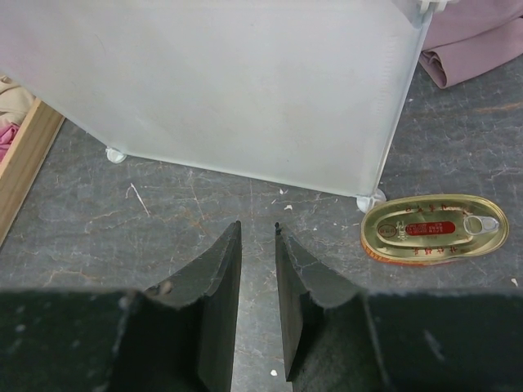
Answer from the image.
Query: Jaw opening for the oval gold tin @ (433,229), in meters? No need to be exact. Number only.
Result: 0.08
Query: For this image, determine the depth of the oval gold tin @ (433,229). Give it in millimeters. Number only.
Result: 348
